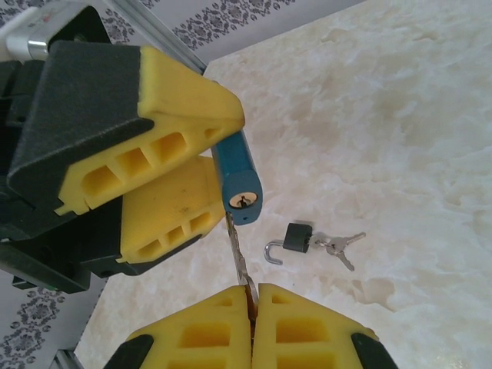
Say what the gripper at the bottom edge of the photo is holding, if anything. It is holding a thin, metallic, key-like piece between its yellow fingers.
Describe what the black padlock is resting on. The black padlock is on a pale, marble-patterned surface.
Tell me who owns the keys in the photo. Can't tell from the photo.
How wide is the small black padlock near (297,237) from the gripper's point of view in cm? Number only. 2.8
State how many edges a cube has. Twelve edges.
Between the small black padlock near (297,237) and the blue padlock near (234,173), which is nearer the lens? blue padlock
